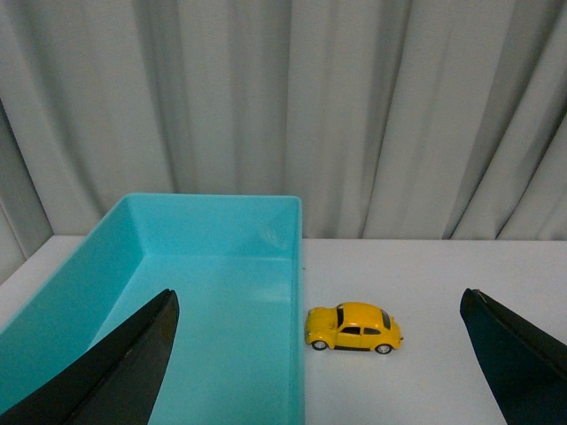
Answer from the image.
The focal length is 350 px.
- farthest of the beetle toy seen at (353, 327) and point (210, 90): point (210, 90)
- estimated depth of point (354, 295): 47 cm
- point (42, 104) camera distance: 44 cm
- range to point (494, 205): 54 cm
- which farther point (230, 104) vs point (91, 188): point (91, 188)
- camera-to-point (502, 399) distance: 9 cm
